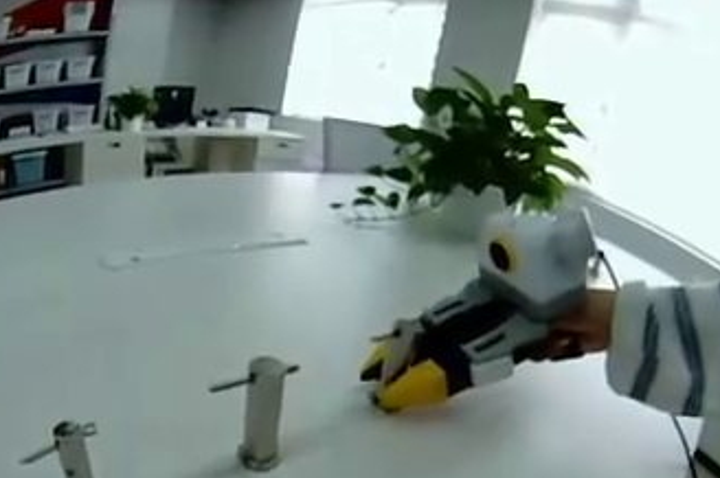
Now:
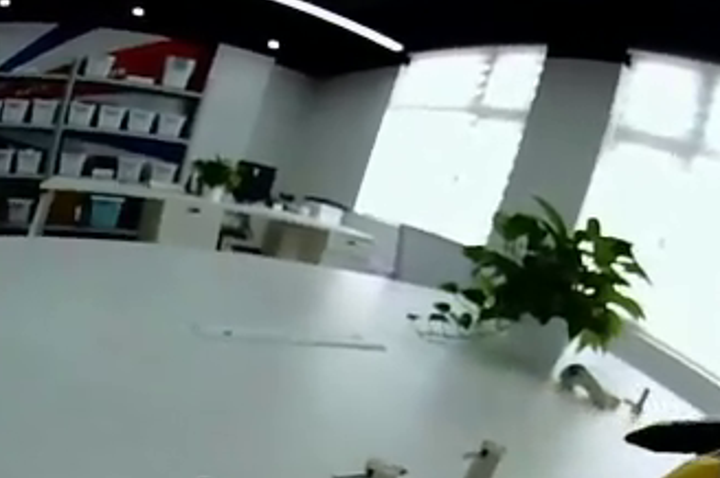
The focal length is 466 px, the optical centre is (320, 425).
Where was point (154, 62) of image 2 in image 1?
[53, 12]
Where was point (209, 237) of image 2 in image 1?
[135, 168]
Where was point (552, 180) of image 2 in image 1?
[480, 57]
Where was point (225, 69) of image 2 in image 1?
[127, 1]
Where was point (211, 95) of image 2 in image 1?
[118, 30]
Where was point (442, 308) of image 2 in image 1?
[367, 191]
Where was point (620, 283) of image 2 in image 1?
[556, 146]
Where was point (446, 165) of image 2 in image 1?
[370, 55]
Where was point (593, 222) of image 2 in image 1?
[520, 87]
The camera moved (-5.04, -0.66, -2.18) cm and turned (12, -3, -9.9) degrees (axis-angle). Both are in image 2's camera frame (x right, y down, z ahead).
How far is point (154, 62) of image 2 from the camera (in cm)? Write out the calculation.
In image 1: (53, 12)
Lens distortion: too large to triangulate
Estimated depth ≈ 362.7 cm
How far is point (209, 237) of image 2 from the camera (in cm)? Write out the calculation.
In image 1: (135, 168)
Lens distortion: too large to triangulate
Estimated depth ≈ 272.0 cm
